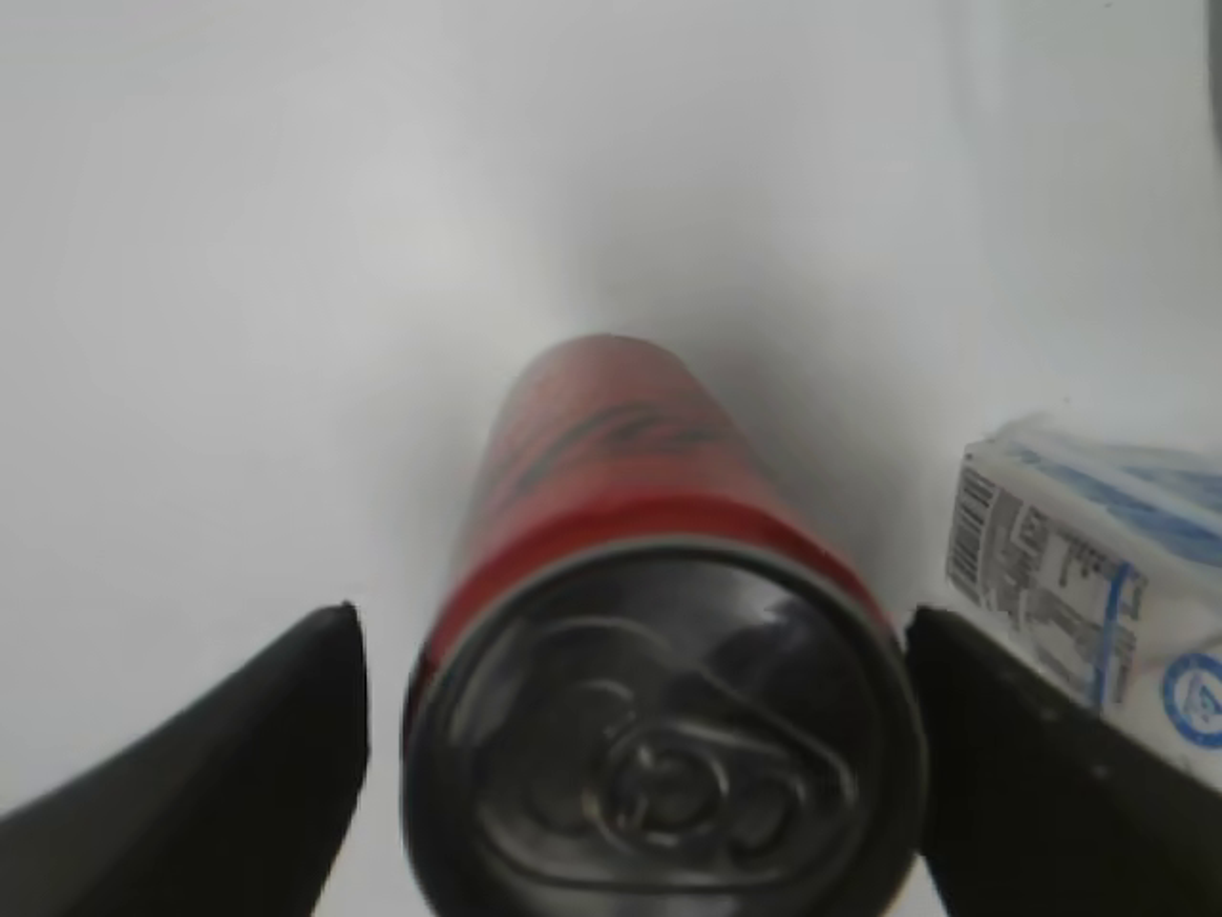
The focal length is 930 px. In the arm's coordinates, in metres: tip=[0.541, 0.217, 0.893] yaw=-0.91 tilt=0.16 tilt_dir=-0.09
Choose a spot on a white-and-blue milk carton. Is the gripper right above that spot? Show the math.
White-and-blue milk carton: at (1100, 583)
Spot straight below the gripper: (634, 685)
Error right in the image: about 0.093 m
Error up in the image: about -0.008 m, ignoring height (the point only appears above the landing spot because of the viewpoint)
Image right, in the arm's axes = (cos(yaw), sin(yaw)) = (cos(-0.91), sin(-0.91)) = (0.614, -0.790)
Image up, in the arm's axes = (-sin(yaw), cos(yaw)) = (0.790, 0.614)
Move = error right * image right + error up * image up = 0.093 * (0.614, -0.790) + (-0.008) * (0.790, 0.614) = (0.051, -0.078) m
Target = tip + move = (0.541, 0.217) + (0.051, -0.078) = (0.592, 0.139) m
Distance to move = sqrt(0.051^2 + (-0.078)^2) = 0.093 m
Lined up (within 0.02 m)? 0.093 >= 0.02, so no
